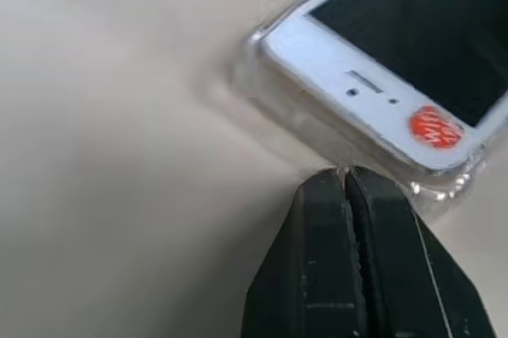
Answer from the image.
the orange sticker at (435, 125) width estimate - 0.012 meters
